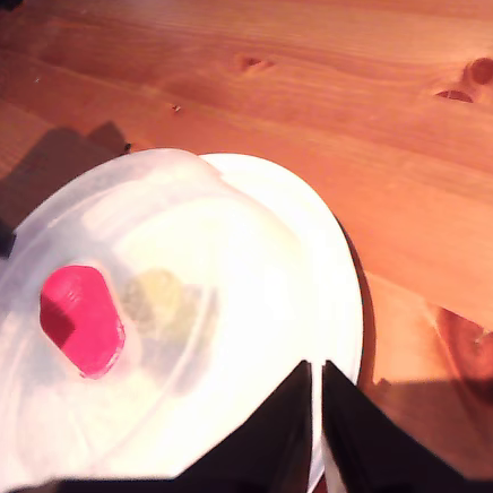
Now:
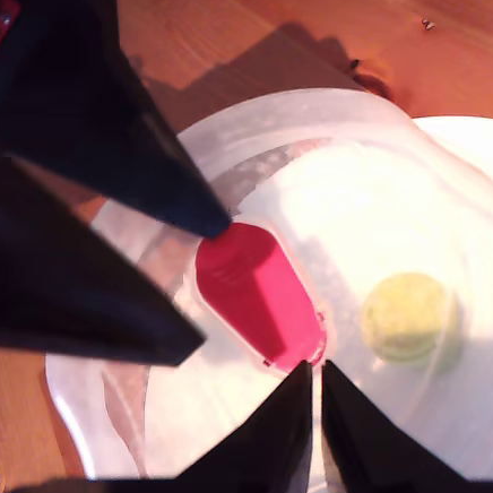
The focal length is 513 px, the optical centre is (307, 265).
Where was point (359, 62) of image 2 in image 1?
[130, 145]
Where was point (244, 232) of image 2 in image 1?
moved
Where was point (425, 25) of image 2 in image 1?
[174, 109]
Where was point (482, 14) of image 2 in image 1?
[210, 94]
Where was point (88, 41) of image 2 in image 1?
out of view
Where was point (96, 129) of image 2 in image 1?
out of view
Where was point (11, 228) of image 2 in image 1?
out of view
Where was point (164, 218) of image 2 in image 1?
moved
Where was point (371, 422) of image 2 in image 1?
on the gripper
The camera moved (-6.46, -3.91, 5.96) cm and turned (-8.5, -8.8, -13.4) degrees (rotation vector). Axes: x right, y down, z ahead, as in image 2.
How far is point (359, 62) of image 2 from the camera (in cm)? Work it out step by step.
Match in image 1: (130, 145)
Lens distortion: small
With the camera's turn undone = (130, 145) rotated by (8.5, 8.8, 13.4) degrees = (249, 38)
Parallax in x = 249 - 359 = -110 px
Pixels from centre = 249 - 307 = -58 px
Depth = (focal length × move right - pixels from centre × move ahead) / parallax = (513 × (-6.46) - (-58) × 5.96) / (-110) = (-3313.98 - (-345.68)) / (-110) = -2968.3 / (-110) = 27.0 cm
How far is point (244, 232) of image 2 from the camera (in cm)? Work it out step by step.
Match in image 1: it moved, so can't triangulate
Estimated depth ≈ 16.6 cm
